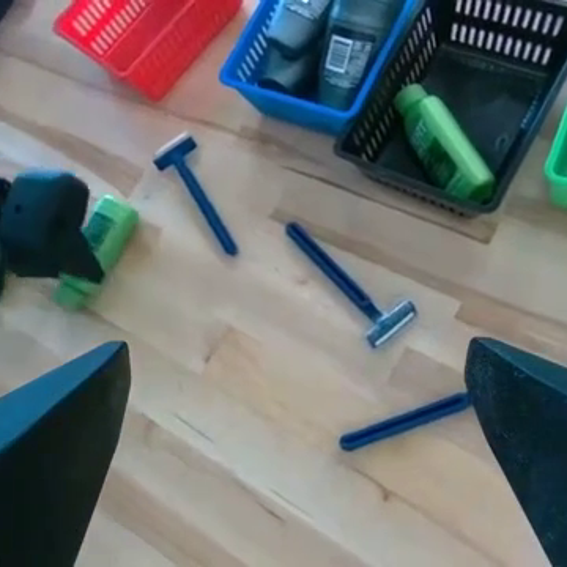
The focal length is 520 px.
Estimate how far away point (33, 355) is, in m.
0.432
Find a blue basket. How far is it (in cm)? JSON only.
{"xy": [284, 107], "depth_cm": 38.1}
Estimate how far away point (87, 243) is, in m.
0.379
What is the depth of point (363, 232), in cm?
37.9
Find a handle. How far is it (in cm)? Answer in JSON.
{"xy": [298, 233], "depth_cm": 38.6}
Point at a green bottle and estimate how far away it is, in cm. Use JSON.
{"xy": [455, 166], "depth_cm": 33.3}
